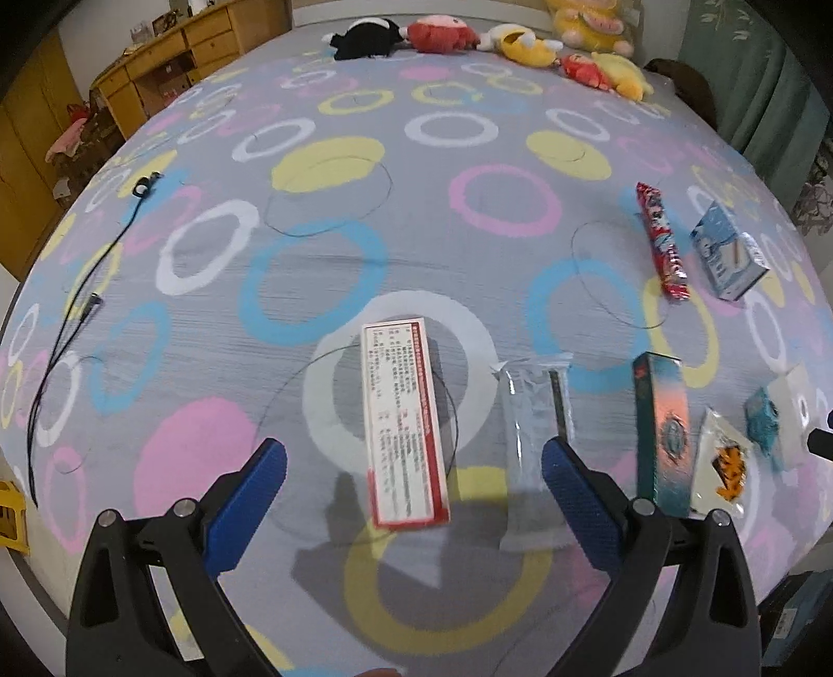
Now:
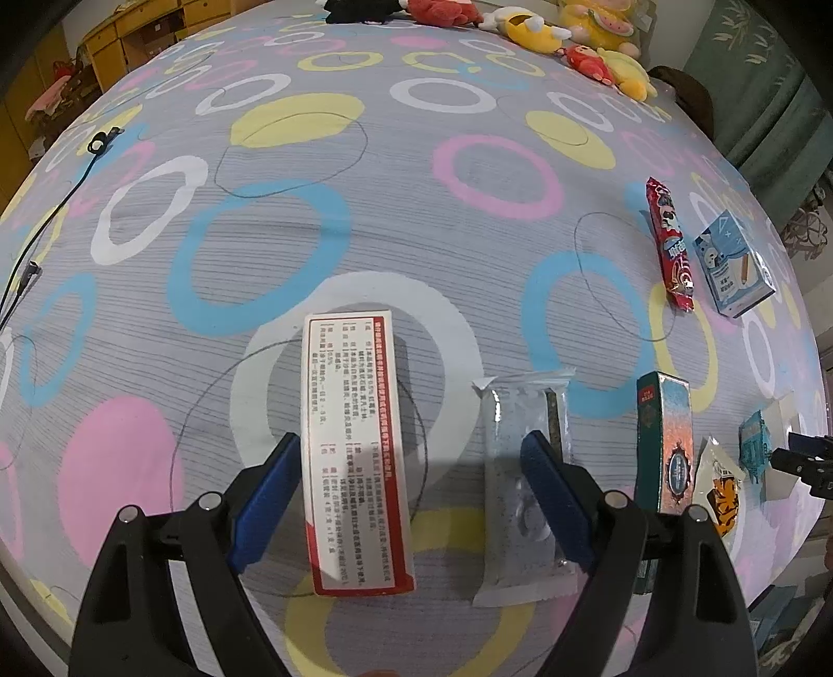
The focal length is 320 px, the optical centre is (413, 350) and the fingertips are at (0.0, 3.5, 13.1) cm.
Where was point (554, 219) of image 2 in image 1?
[553, 233]
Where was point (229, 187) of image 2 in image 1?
[280, 228]
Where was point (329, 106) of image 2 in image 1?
[355, 150]
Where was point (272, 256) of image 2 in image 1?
[325, 283]
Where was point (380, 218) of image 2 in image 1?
[409, 247]
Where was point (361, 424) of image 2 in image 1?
[406, 397]
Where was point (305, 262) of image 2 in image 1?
[354, 286]
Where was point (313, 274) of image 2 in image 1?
[361, 295]
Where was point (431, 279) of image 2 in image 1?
[453, 293]
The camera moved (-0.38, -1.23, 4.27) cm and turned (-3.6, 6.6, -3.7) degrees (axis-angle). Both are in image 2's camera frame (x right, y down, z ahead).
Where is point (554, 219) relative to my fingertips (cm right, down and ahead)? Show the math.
In image 1: (553, 233)
Lens distortion: large, but it has little effect on this depth
With the camera's turn undone = (553, 233) rotated by (3.6, -6.6, 3.7) degrees = (521, 223)
Parallax in x = 521 - 554 = -33 px
Pixels from centre = 521 - 413 = 108 px
Depth = (focal length * move right - pixels from centre * move ahead) / parallax = (320 * (-0.38) - 108 * 4.27) / (-33) = (-121.6 - 461.16) / (-33) = -582.76 / (-33) = 17.7 cm
Right of the camera ≈ 9.0 cm
Down from the camera ≈ -8.3 cm
From the fingertips = (right, down, depth) - fingertips = (9.0, -8.3, 17.7) - (0.0, 3.5, 13.1) = (9.0, -11.8, 4.6) cm
Is that point where the fingertips would close? no
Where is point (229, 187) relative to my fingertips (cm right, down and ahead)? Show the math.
In image 1: (280, 228)
Lens distortion: too large to triangulate
Depth ≈ 16.3 cm
Right of the camera ≈ -11.9 cm
Down from the camera ≈ -10.5 cm
From the fingertips = (right, down, depth) - fingertips = (-11.9, -10.5, 16.3) - (0.0, 3.5, 13.1) = (-11.9, -14.0, 3.2) cm
Is that point where the fingertips would close? no
